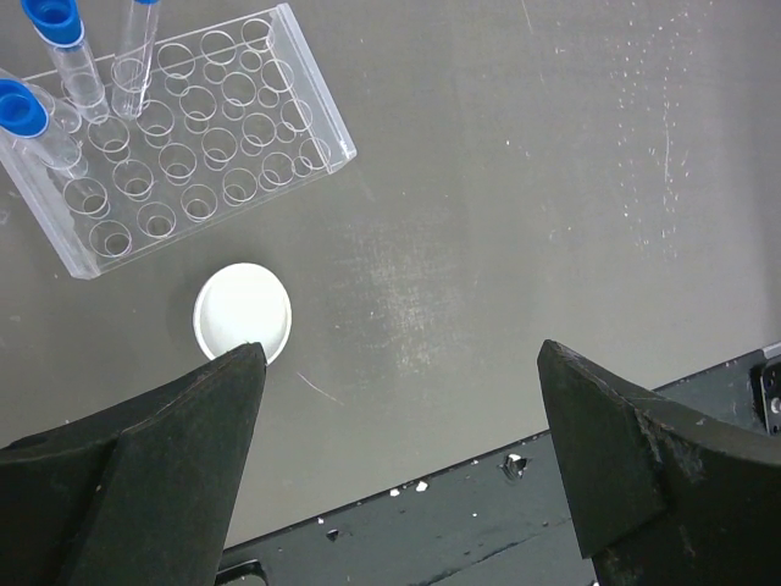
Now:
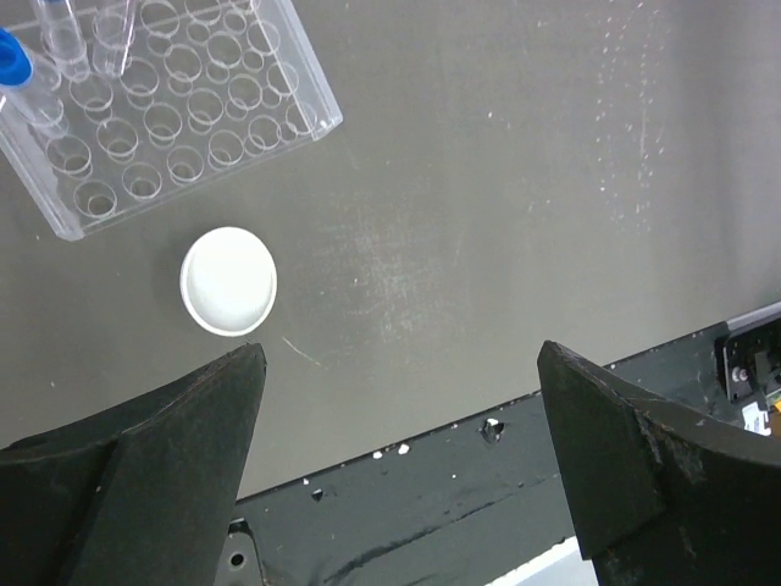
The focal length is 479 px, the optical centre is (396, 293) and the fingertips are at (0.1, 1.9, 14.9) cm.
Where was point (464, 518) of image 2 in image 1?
[485, 559]
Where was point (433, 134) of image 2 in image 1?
[450, 164]
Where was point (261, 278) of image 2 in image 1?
[276, 313]
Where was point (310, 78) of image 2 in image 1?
[324, 114]
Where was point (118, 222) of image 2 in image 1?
[134, 260]
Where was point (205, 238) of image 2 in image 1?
[219, 275]
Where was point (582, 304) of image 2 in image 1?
[607, 334]
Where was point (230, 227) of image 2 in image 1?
[244, 263]
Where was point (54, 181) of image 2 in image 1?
[70, 222]
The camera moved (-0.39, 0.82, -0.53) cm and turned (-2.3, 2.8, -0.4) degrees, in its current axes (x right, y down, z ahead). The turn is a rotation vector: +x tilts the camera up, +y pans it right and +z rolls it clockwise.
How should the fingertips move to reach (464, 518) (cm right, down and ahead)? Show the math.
In image 1: (485, 559)
Lens distortion: small, but the point shifts too little to triangulate reliably
Depth: about 30.9 cm
Right of the camera = (x - centre x) * depth / focal length = (464 - 396) * 30.9 / 479 = 4.4 cm
Down from the camera = (y - centre y) * depth / focal length = (518 - 293) * 30.9 / 479 = 14.5 cm
Offset = (right, down, depth) - fingertips = (4.4, 14.5, 30.9) - (0.1, 1.9, 14.9) = (4.3, 12.6, 16.0) cm
Between the fingers? no
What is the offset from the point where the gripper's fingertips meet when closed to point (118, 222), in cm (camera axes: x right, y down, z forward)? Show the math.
In image 1: (134, 260)
Lens distortion: small
Without the rotation = (134, 260) rotated by (2.3, -2.8, 0.4) degrees = (102, 237)
Disparity in x = 102 - 118 = -16 px
Pixels from centre = 102 - 396 = -294 px
Depth = (focal length * move right - pixels from centre * move ahead) / disparity = (479 * (-0.39) - (-294) * (-0.53)) / (-16) = (-186.81 - 155.82) / (-16) = -342.63 / (-16) = 21.4 cm
Right of the camera: about -12.6 cm
Down from the camera: about -3.2 cm
Offset = (right, down, depth) - fingertips = (-12.6, -3.2, 21.4) - (0.1, 1.9, 14.9) = (-12.7, -5.1, 6.5) cm
Between the fingers? no
